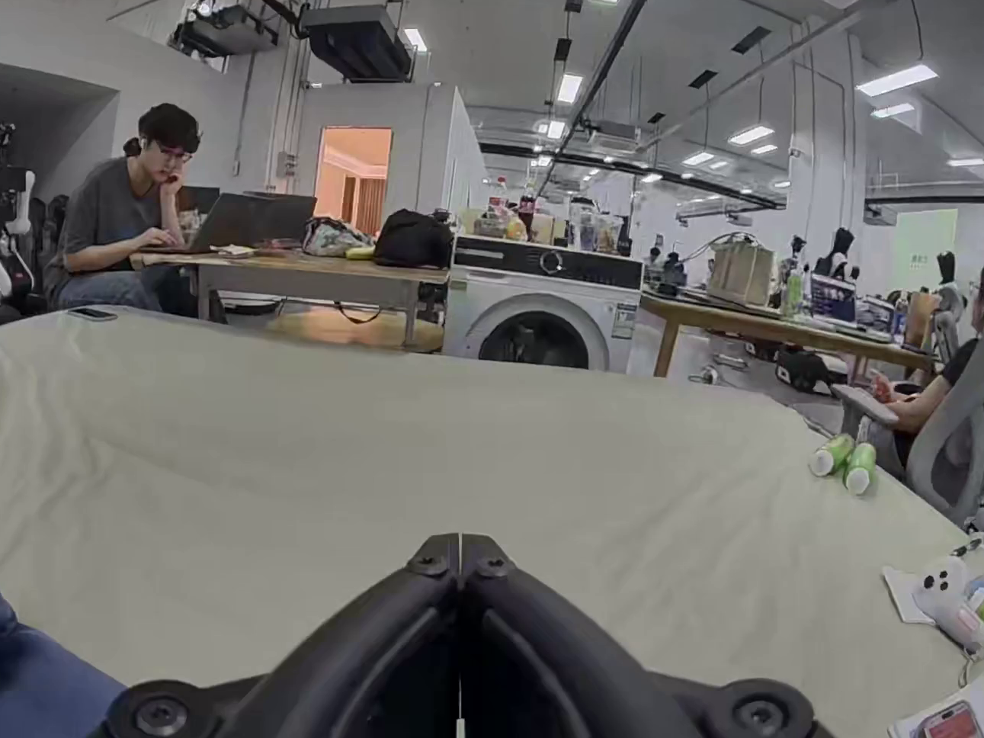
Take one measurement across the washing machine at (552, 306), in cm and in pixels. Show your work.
Real size ≈ 58.0 cm
Edges: (448, 293), (635, 317)
Size in pixels = √((635 − 448)² + (317 − 293)²) = 189 px
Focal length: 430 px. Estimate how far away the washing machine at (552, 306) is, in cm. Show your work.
Depth = focal length × real size ÷ size in pixels = 430 × 58.0 ÷ 189 = 132.0 cm
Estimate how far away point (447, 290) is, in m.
1.306
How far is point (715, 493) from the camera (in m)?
0.460
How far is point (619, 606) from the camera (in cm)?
29.1
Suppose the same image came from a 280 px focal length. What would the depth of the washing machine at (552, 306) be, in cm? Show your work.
Depth = focal length × real size ÷ size in pixels = 280 × 58.0 ÷ 189 = 85.9 cm
